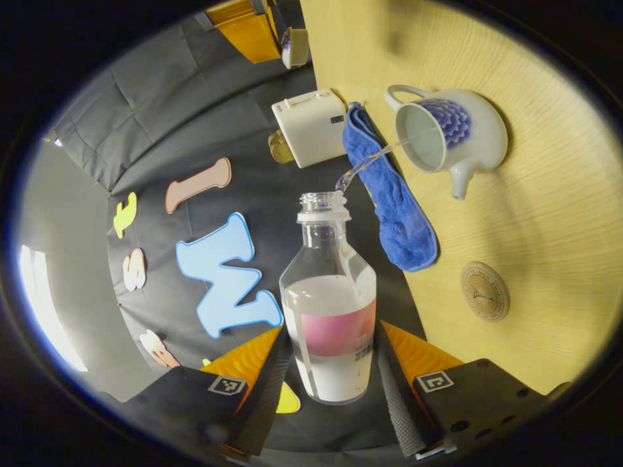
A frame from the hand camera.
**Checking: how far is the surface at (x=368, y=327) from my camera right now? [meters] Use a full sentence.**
From where the picture was taken, the surface at (x=368, y=327) is about 0.100 meters away.

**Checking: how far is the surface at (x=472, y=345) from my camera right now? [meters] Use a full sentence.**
From where the picture was taken, the surface at (x=472, y=345) is about 0.211 meters away.

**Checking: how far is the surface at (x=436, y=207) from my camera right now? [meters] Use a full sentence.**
From where the picture was taken, the surface at (x=436, y=207) is about 0.231 meters away.

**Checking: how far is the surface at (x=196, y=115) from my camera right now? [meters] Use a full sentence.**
From where the picture was taken, the surface at (x=196, y=115) is about 0.527 meters away.

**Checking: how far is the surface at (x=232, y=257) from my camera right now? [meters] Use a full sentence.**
From where the picture was taken, the surface at (x=232, y=257) is about 0.541 meters away.

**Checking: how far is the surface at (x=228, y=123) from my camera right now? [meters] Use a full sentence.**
From where the picture was taken, the surface at (x=228, y=123) is about 0.553 meters away.

